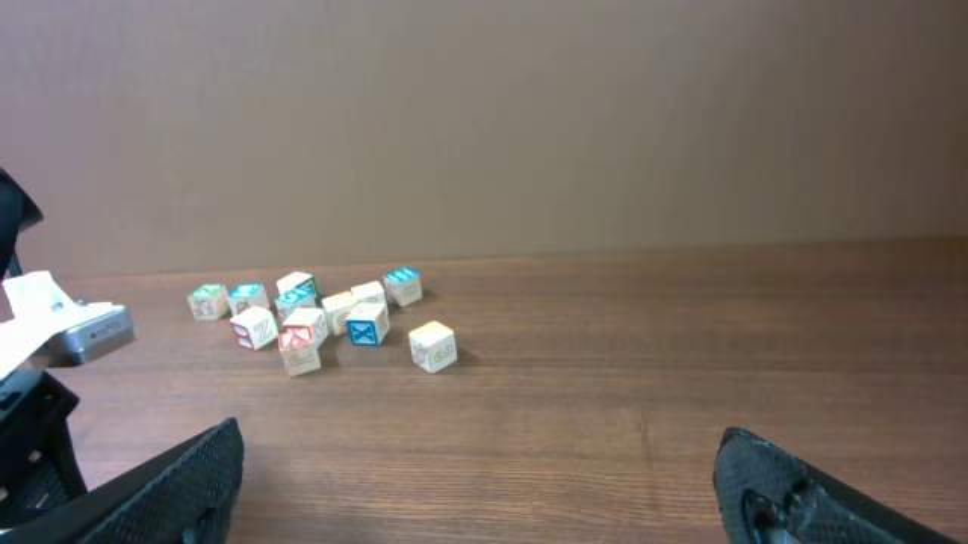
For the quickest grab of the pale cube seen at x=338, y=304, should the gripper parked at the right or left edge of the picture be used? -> left
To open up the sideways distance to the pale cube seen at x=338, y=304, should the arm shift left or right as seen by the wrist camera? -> right
